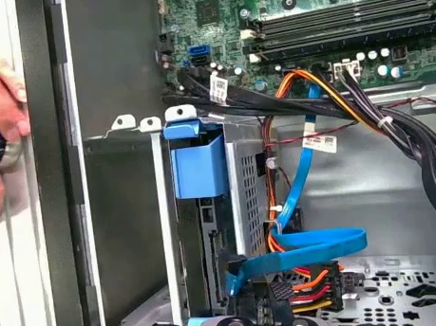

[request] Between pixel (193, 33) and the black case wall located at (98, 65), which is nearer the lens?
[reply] black case wall located at (98, 65)
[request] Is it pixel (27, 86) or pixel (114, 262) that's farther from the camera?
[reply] pixel (114, 262)
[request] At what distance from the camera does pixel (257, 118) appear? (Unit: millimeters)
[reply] 286
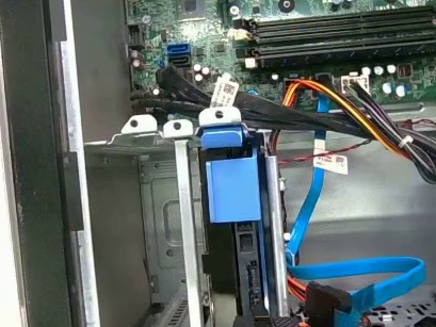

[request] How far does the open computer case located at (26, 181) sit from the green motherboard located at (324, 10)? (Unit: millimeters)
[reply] 242
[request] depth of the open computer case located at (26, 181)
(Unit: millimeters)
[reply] 168
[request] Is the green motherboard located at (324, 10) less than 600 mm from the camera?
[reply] yes
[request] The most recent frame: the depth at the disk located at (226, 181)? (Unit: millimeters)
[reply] 176
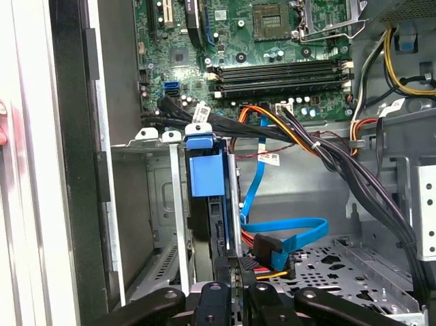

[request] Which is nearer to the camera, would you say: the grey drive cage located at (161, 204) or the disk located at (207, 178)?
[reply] disk
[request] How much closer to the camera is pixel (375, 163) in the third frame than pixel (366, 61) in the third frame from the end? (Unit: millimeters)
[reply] 38
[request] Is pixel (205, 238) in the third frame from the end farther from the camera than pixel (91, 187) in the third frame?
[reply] yes
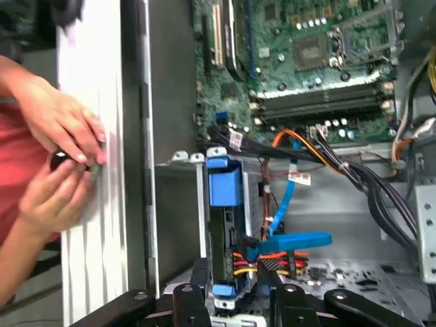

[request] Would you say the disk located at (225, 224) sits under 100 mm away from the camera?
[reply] no
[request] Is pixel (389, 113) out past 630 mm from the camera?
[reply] no
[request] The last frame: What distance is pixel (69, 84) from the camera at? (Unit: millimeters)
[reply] 507
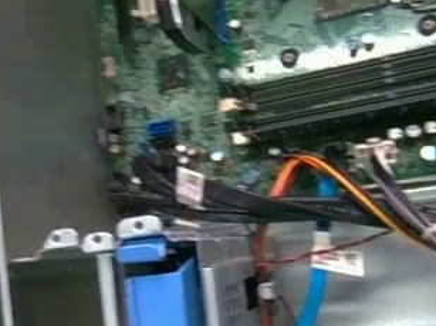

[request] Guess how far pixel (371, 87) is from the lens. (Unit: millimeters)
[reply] 320
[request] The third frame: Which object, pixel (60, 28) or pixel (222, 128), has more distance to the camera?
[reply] pixel (222, 128)
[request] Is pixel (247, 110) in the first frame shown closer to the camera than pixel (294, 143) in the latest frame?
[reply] yes
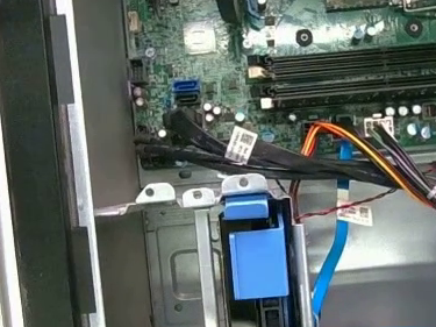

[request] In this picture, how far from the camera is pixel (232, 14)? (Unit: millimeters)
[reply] 281
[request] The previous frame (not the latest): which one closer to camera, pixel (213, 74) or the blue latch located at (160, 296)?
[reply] blue latch located at (160, 296)
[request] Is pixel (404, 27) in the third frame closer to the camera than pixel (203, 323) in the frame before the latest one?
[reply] no
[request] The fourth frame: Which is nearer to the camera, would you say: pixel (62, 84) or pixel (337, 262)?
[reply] pixel (337, 262)
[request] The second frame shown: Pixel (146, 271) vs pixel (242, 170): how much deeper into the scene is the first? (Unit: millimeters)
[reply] 148
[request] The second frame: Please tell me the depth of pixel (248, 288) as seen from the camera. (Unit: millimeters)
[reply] 181
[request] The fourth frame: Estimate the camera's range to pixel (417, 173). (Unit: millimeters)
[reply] 243
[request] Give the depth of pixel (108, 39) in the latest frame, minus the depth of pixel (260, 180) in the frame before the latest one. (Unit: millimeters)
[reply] -64
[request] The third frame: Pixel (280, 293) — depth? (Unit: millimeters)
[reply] 118
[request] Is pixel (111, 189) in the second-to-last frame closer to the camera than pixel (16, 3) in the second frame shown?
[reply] no
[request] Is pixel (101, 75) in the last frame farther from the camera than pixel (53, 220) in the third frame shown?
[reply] no
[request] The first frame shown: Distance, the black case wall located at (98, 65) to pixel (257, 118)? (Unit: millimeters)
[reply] 118
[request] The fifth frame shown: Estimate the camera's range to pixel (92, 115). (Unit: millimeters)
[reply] 349
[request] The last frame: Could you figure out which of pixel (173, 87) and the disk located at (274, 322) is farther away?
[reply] pixel (173, 87)
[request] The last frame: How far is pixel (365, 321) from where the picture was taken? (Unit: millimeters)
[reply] 324
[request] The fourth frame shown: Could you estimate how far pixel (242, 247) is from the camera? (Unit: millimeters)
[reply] 169
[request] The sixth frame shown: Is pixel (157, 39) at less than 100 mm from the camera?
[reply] no
